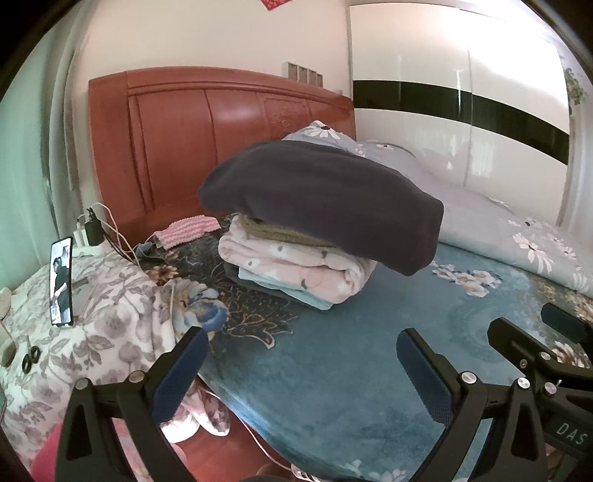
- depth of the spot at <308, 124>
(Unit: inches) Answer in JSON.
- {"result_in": 41.5}
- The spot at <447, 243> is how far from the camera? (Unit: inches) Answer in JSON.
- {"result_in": 24.6}
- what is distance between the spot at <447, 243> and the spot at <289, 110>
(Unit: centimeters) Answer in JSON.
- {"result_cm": 90.5}
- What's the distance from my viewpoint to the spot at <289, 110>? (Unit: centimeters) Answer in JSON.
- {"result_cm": 93.3}
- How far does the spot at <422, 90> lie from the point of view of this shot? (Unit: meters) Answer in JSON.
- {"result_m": 1.267}
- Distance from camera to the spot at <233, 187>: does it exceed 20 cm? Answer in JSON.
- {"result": true}
